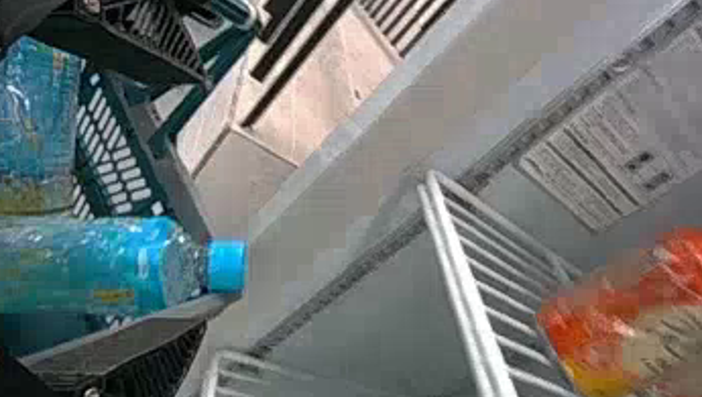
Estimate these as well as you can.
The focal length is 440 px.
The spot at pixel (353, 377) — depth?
About 520 millimetres
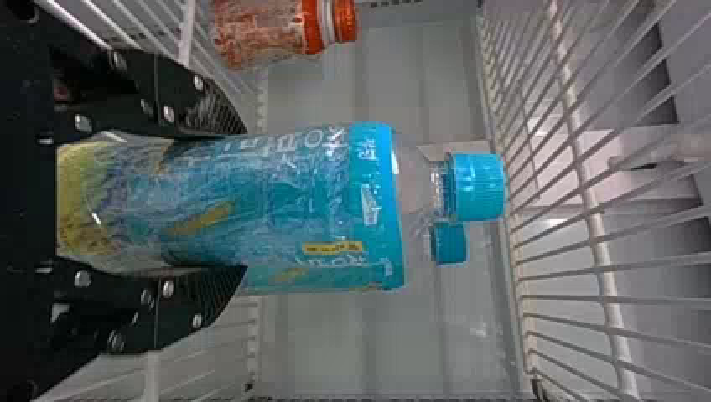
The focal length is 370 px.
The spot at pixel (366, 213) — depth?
About 135 millimetres
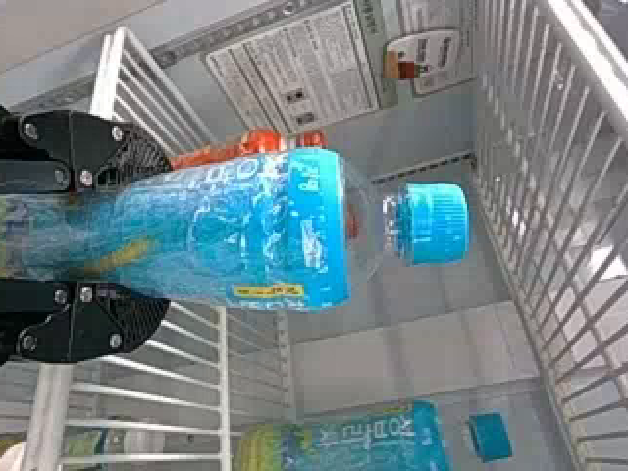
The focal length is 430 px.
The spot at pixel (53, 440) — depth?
About 188 millimetres
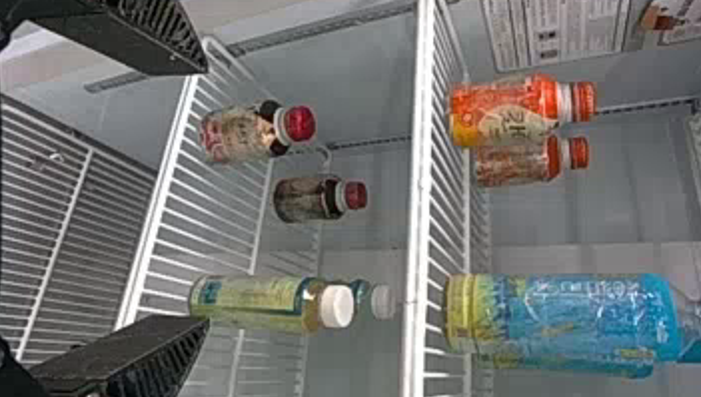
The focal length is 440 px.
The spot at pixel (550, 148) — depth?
About 489 millimetres
